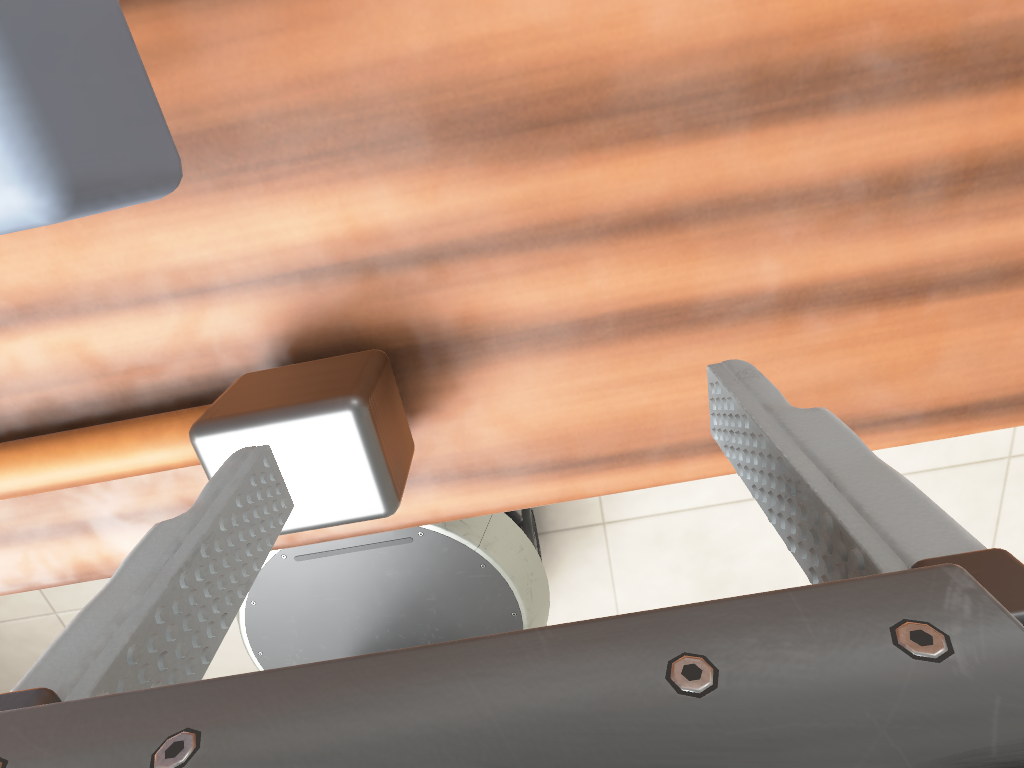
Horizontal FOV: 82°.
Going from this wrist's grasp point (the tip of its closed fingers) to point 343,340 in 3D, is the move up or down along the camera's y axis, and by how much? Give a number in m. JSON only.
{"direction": "up", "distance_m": 0.033}

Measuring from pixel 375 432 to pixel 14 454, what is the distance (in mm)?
173

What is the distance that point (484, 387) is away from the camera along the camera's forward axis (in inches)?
10.51

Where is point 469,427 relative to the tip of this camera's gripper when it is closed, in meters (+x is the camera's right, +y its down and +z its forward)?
(-0.014, 0.006, 0.123)

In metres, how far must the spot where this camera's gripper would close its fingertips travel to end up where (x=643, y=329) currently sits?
0.128

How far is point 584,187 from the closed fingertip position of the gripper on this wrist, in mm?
126

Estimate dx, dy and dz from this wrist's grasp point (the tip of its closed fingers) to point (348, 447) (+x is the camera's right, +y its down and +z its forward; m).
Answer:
(-0.051, 0.008, 0.053)

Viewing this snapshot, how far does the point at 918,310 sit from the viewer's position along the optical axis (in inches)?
10.05

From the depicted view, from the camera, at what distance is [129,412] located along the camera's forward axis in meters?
0.269

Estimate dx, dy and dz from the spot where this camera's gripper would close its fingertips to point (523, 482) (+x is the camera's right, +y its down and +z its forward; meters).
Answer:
(0.011, 0.034, 0.136)

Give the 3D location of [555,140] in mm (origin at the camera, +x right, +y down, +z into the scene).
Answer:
(17, -93, 225)

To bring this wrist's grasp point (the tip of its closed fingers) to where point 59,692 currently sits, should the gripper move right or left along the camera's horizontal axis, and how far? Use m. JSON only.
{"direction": "left", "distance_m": 0.059}

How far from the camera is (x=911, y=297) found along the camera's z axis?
25.3 centimetres

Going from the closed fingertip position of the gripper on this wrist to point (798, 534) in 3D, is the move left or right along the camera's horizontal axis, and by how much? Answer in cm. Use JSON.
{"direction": "right", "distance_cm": 5.5}

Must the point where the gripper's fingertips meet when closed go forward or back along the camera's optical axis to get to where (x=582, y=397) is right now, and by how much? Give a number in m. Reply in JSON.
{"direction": "forward", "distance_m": 0.118}

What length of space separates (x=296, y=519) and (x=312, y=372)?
5.5cm

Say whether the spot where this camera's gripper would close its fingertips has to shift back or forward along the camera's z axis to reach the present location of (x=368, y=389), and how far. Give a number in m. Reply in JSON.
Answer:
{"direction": "forward", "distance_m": 0.057}

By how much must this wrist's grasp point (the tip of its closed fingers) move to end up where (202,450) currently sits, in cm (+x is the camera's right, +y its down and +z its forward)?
(-10.2, 0.9, 5.2)

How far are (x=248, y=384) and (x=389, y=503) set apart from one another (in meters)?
0.073

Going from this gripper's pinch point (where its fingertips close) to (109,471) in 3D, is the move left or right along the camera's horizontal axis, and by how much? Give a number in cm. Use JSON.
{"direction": "left", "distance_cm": 16.7}
